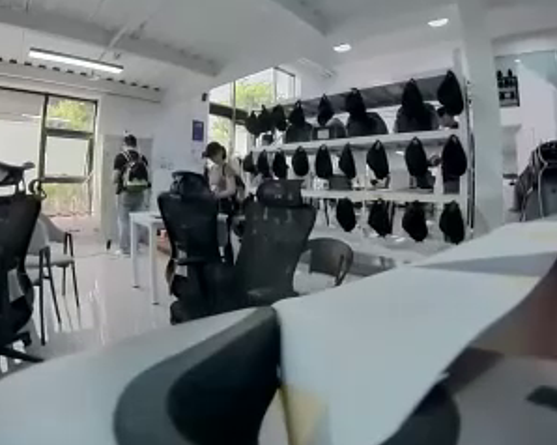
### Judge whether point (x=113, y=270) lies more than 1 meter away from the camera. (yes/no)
yes

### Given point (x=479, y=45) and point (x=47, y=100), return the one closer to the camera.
point (x=479, y=45)

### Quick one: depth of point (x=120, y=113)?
3.90 meters

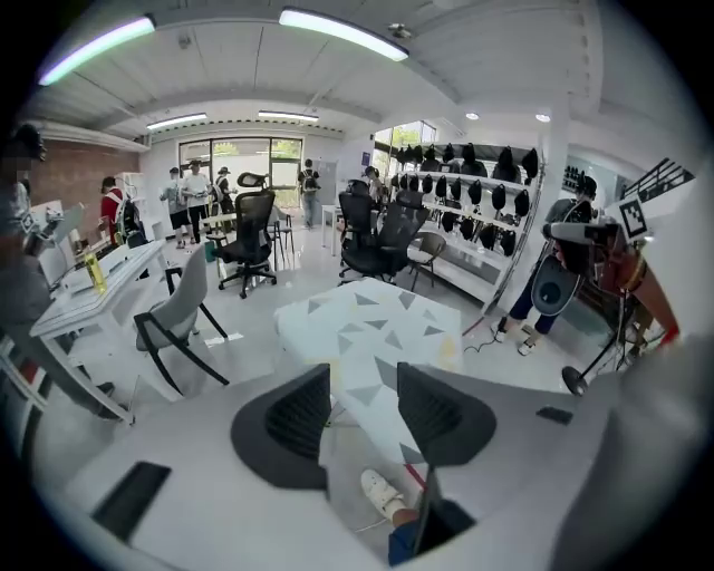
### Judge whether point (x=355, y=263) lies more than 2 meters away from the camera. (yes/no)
no

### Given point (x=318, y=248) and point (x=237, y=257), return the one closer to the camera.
point (x=237, y=257)

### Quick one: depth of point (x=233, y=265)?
2.06 meters

